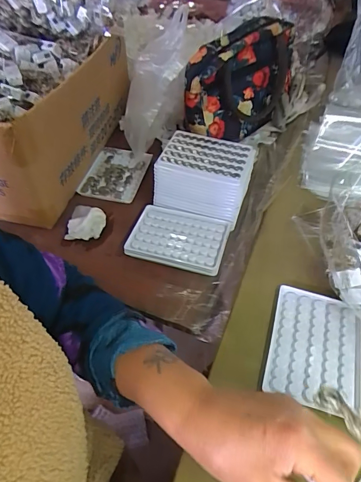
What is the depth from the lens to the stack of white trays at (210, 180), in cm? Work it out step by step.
Edge pixels: (156, 161), (246, 191)
Physical size parallel to the image plane ≈ 14.0 cm
Apparent size = √((246 − 156)² + (191 − 161)²) = 95 px
Focal length ≈ 380 px
Depth = focal length × physical size ÷ apparent size = 380 × 14.0 ÷ 95 = 56.0 cm
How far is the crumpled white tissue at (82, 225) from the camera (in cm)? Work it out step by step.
Edge pixels: (67, 223), (106, 223)
Physical size parallel to the image plane ≈ 5.6 cm
Apparent size = 106 − 67 = 39 px
Depth = focal length × physical size ÷ apparent size = 380 × 5.6 ÷ 39 = 54.6 cm
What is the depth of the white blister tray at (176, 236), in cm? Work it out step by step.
Edge pixels: (133, 227), (224, 250)
Physical size parallel to the image plane ≈ 13.2 cm
Apparent size = √((224 − 133)² + (250 − 227)²) = 94 px
Depth = focal length × physical size ÷ apparent size = 380 × 13.2 ÷ 94 = 53.4 cm
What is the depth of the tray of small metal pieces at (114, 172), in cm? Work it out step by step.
Edge pixels: (76, 192), (152, 155)
Physical size parallel to the image plane ≈ 14.1 cm
Apparent size = √((152 − 76)² + (192 − 155)²) = 85 px
Depth = focal length × physical size ÷ apparent size = 380 × 14.1 ÷ 85 = 63.0 cm
